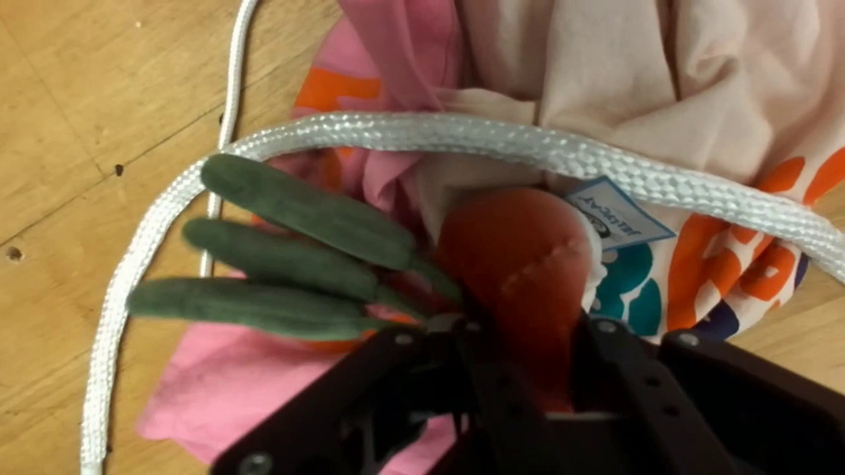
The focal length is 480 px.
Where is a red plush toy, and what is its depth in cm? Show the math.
Location: (517, 241)
Edge pixels: (492, 322), (591, 253)
Size in the image = sqrt((591 - 492)^2 + (322 - 253)^2) = 121 px
True size: about 3.4 cm
Distance = focal length * true size / size in the image = 480 * 3.4 / 121 = 13.5 cm
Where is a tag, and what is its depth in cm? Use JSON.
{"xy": [613, 218], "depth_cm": 16.4}
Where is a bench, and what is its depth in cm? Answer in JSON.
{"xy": [66, 131], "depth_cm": 26.6}
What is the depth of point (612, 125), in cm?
15.6
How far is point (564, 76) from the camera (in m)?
0.15
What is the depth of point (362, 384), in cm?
10.3
